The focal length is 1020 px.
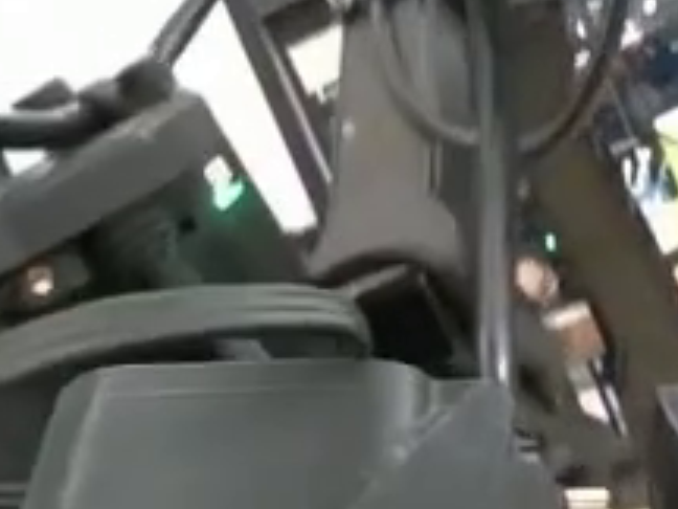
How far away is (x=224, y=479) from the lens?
0.367ft

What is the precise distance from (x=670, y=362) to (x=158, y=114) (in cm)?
41.3

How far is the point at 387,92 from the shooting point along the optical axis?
33.3cm

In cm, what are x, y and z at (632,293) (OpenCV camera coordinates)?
(15.3, 2.0, 51.5)

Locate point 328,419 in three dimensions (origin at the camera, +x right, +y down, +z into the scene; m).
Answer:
(-0.001, 0.019, 0.118)

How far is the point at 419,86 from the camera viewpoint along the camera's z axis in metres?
0.325

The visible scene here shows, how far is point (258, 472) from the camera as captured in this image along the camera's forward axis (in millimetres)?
112

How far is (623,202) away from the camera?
49.8cm

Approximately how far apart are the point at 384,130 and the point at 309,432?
0.213 meters

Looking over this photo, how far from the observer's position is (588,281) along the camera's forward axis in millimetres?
511

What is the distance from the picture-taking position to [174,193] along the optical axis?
0.177 metres

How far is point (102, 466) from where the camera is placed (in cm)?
11.4

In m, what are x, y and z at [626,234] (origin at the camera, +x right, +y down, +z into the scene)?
(0.146, -0.011, 0.503)

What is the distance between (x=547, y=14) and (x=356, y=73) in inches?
4.50

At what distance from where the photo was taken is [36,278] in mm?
171
